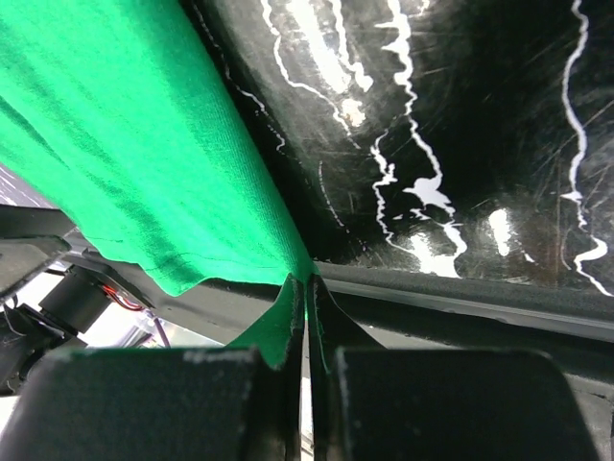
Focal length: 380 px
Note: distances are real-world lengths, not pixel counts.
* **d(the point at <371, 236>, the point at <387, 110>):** 1.8 inches
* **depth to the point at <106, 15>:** 3.6 inches
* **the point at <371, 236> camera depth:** 4.6 inches
